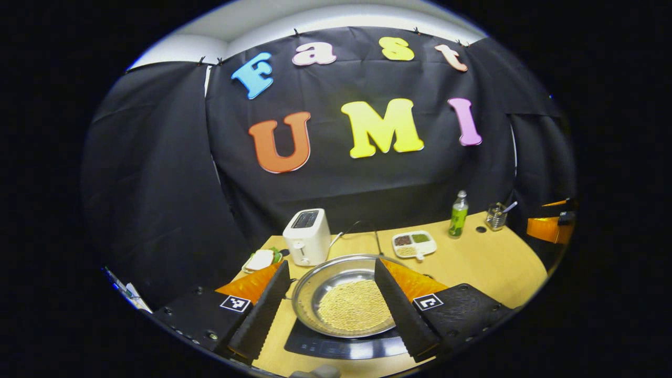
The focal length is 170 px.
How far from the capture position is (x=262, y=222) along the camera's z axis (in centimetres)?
82.8

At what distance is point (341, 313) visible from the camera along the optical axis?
284mm

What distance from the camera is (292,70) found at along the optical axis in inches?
23.40

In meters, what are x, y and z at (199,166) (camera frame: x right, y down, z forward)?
(-0.662, -0.143, 0.617)

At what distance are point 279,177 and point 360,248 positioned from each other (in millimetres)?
504

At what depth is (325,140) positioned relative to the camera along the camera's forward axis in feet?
2.28

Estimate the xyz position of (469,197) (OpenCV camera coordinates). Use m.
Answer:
(0.727, 0.033, 0.699)

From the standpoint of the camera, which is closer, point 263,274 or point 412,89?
point 263,274

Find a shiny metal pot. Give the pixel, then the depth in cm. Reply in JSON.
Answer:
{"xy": [344, 294], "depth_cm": 34.2}

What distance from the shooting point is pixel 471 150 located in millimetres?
645

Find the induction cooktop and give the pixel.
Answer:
(346, 346)

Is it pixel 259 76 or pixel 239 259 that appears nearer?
pixel 259 76

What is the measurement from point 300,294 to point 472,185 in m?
0.96

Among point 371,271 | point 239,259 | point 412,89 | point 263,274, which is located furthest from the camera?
point 239,259

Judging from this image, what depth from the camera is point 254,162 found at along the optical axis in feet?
2.39

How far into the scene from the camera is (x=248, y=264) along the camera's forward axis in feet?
1.66

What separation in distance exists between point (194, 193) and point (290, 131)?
1.879 ft

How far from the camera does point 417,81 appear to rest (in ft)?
1.89

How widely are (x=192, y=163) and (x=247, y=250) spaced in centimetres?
62.5
